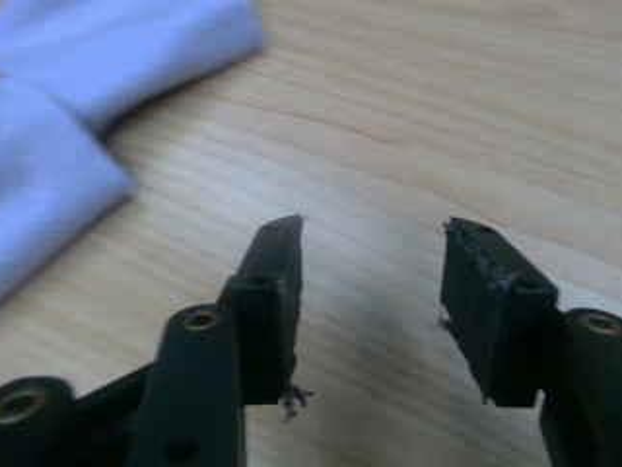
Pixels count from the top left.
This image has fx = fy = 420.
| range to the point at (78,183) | 14.9 cm |
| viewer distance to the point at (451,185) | 14.4 cm |
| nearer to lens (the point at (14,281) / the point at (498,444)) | the point at (498,444) |
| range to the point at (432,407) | 11.3 cm |
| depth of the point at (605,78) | 16.2 cm |
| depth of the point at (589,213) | 13.6 cm |
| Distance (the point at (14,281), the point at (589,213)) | 18.8 cm |
